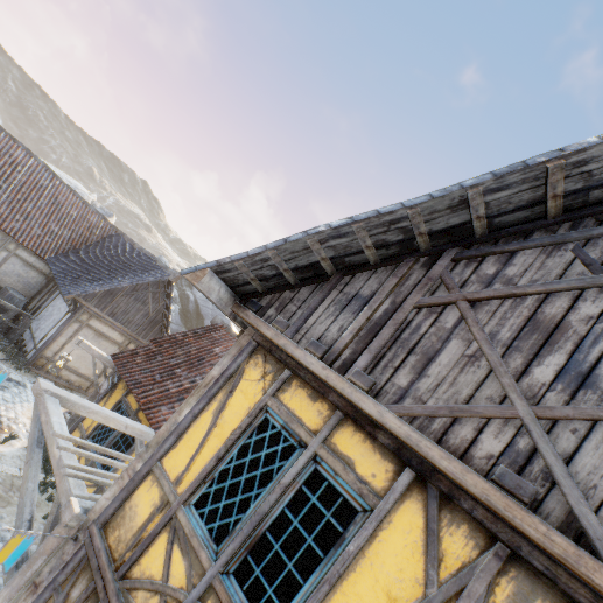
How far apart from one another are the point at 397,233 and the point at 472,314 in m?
1.02

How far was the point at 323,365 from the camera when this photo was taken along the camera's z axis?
11.7 ft

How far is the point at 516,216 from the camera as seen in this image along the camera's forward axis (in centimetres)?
343

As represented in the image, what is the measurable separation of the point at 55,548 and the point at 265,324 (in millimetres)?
3622

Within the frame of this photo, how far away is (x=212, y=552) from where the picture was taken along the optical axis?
330 centimetres

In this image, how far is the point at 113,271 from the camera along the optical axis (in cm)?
1457

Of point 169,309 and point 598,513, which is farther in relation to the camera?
point 169,309

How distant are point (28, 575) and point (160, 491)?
201 centimetres

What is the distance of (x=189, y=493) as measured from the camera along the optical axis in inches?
146

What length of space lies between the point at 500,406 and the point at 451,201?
1.72 meters

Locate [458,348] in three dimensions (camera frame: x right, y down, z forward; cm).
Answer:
(128, 39, 314)

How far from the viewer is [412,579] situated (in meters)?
2.61

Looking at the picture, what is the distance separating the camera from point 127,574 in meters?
3.53

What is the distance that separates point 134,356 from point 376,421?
9.29 meters

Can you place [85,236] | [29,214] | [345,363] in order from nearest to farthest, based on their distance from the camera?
[345,363], [29,214], [85,236]

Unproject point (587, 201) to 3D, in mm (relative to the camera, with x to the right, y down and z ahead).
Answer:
(2333, -816, 3264)

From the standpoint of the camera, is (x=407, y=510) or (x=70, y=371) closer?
(x=407, y=510)

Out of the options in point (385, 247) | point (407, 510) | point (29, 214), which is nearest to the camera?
point (407, 510)

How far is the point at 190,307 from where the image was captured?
110 feet

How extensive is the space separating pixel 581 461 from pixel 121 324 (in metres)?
15.1

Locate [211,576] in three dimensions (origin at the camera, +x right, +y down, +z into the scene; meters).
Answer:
(-0.79, 2.41, 3.15)

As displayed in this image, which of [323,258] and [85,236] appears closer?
[323,258]

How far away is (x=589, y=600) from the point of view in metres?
2.20
